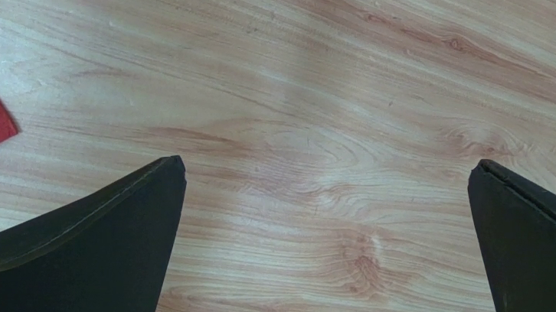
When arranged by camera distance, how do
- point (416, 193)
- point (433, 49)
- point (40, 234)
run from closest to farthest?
point (40, 234), point (433, 49), point (416, 193)

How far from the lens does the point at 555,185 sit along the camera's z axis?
308mm

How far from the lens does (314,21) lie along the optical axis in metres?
0.264

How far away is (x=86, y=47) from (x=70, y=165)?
6.2 centimetres

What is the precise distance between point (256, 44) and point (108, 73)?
0.077m

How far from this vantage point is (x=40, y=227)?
0.100 meters

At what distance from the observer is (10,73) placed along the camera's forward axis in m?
0.254

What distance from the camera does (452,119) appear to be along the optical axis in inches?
11.33

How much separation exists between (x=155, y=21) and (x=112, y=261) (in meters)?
0.173

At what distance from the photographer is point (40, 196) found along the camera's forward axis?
27.1 cm

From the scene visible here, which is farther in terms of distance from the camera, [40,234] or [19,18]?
[19,18]

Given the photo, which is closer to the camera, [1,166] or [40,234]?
[40,234]

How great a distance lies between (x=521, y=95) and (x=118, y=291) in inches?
10.40

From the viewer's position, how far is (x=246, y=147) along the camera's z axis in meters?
0.277

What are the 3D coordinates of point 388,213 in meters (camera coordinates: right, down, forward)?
(0.068, 0.035, 0.298)

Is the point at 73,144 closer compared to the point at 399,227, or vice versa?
the point at 73,144

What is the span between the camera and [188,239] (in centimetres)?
28.7

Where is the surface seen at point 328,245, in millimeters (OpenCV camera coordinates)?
(31, 53, 298)

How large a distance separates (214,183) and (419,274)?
0.462ft

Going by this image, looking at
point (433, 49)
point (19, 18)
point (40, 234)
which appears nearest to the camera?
point (40, 234)

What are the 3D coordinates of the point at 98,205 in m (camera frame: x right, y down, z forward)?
(-0.038, 0.010, 0.111)

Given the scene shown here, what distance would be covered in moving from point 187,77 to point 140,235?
0.154 m

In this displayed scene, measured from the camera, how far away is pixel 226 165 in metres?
0.278
